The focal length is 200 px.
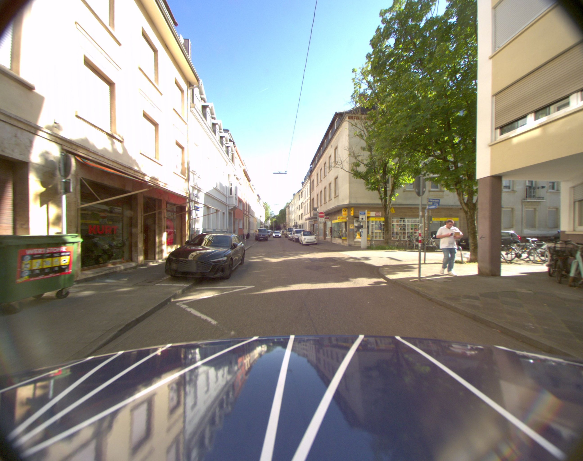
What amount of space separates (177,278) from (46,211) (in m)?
3.16

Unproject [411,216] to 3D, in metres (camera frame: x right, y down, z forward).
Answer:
(10.95, -1.50, 18.79)

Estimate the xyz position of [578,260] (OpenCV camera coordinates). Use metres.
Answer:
(6.84, 0.66, 4.90)

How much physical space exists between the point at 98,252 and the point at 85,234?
2.19 ft

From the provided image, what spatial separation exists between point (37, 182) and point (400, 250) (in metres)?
18.1

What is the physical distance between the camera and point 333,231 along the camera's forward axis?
937 inches

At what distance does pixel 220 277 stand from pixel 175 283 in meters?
1.49

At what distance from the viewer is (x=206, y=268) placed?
229 inches

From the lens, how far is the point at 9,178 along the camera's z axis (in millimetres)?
4229

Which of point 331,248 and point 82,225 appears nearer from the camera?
point 82,225

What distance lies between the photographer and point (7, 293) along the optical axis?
3.36 metres

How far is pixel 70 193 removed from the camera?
498 centimetres

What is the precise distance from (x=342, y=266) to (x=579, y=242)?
7.09m

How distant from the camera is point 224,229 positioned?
2102 cm

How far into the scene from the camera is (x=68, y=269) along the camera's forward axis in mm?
4313

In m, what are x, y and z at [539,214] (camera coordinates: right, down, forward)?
(24.00, -1.79, 19.90)

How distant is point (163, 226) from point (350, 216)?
14319 millimetres

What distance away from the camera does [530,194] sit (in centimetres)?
1963

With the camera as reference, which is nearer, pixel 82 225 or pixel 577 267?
pixel 577 267

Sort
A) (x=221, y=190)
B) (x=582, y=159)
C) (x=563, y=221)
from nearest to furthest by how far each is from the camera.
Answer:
1. (x=582, y=159)
2. (x=563, y=221)
3. (x=221, y=190)

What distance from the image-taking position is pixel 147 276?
7100 mm

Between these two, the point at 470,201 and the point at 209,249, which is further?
the point at 470,201

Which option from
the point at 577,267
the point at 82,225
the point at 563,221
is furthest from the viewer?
the point at 563,221
